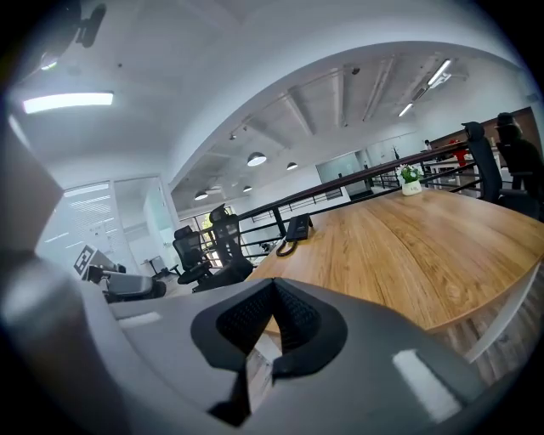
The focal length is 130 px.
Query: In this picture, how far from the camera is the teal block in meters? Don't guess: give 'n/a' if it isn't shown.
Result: n/a
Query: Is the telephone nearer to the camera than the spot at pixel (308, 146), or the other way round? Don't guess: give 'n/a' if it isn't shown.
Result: the telephone
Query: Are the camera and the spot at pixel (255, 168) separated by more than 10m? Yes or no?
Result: no
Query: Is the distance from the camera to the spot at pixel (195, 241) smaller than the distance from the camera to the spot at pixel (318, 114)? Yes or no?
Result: yes
